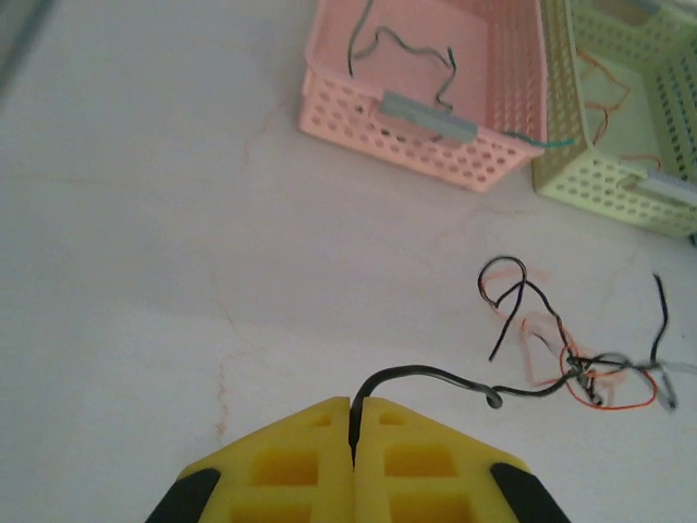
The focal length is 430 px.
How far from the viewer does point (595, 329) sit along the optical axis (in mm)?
396

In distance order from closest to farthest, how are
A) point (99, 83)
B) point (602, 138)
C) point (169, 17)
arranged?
point (99, 83)
point (169, 17)
point (602, 138)

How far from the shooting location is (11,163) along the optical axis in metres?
0.30

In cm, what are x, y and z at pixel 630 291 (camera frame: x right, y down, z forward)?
(28.3, 3.1, 42.7)

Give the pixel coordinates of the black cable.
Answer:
[416,369]

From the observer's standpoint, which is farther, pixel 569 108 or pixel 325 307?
pixel 569 108

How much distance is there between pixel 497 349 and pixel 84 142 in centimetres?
36.7

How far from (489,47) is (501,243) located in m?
0.26

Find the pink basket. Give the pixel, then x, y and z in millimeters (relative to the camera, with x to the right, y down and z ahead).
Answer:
(436,147), at (74, -97, 365)

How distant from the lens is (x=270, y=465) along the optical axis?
2.85 inches

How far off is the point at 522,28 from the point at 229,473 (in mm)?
517

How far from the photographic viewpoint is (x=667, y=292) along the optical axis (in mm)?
442

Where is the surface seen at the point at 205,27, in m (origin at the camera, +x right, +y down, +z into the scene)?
(-0.137, -0.221, 0.403)

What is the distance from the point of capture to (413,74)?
0.45 meters

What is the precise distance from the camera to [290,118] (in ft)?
1.28

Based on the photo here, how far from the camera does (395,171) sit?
40.0 centimetres

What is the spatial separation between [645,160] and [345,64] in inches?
15.00

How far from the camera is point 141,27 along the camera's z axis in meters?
0.38

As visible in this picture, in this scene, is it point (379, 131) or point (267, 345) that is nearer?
point (267, 345)
